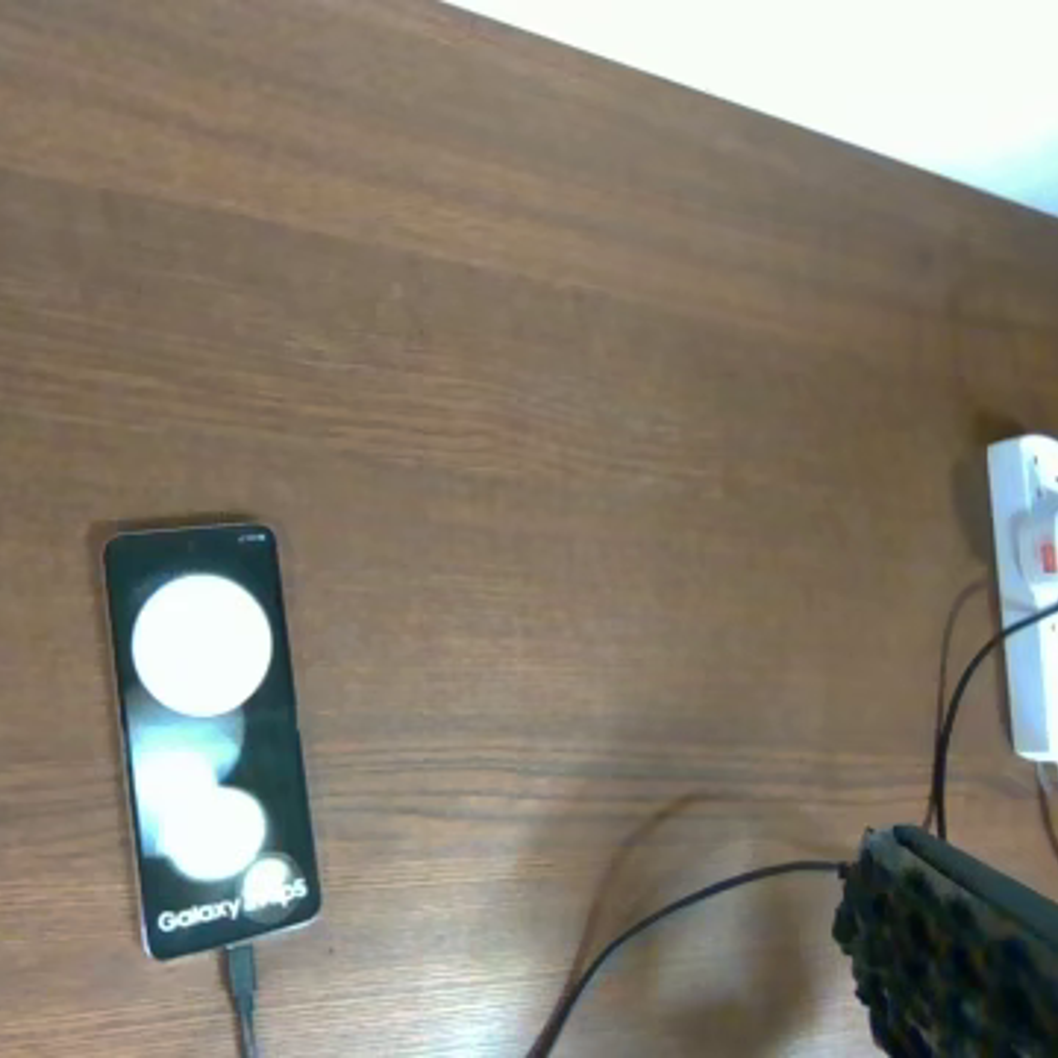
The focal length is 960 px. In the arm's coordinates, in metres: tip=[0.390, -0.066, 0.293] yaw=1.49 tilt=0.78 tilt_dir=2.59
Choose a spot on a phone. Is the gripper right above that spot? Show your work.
Phone: pixel (224, 841)
Going straight down, the gripper lands at: (89, 776)
Gap right in the picture ≈ 0.053 m
Gap up in the picture ≈ -0.026 m
Picture right, in the arm's axes = (cos(yaw), sin(yaw)) = (cos(1.49), sin(1.49)) = (0.081, 0.997)
Picture up, in the arm's axes = (-sin(yaw), cos(yaw)) = (-0.997, 0.081)
Move = gap right * picture right + gap up * picture up = 0.053 * (0.081, 0.997) + (-0.026) * (-0.997, 0.081) = (0.030, 0.051) m
Goal = tip + move = (0.390, -0.066) + (0.030, 0.051) = (0.420, -0.015) m
Length of the move = sqrt(0.030^2 + 0.051^2) = 0.059 m
Lined up (within 0.02 m)? 0.059 >= 0.02, so no
